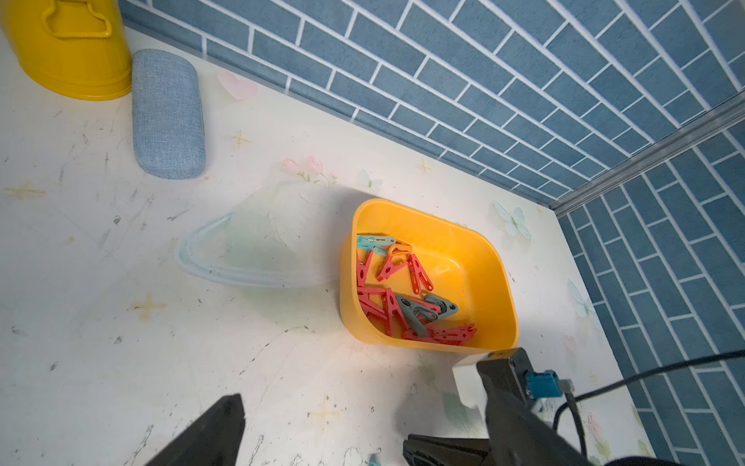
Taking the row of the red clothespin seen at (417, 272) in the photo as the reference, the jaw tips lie below it.
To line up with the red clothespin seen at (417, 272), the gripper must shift right.
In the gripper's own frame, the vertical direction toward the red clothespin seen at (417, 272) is down.
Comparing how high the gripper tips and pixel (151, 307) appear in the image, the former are lower.
